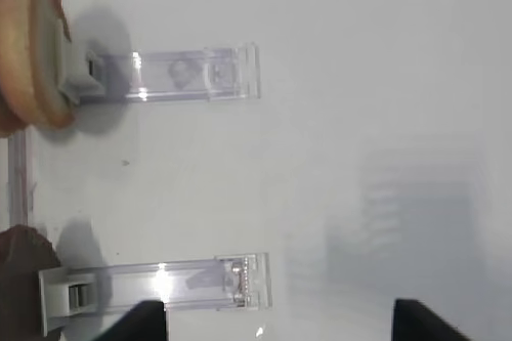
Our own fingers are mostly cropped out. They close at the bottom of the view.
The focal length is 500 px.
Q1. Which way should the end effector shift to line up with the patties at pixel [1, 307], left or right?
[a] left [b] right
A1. a

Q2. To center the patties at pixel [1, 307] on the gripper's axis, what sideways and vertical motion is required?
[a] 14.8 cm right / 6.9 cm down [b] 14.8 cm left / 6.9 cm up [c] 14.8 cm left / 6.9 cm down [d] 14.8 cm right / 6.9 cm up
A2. c

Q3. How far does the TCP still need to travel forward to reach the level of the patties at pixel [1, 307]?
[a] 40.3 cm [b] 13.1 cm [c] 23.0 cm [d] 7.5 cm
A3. b

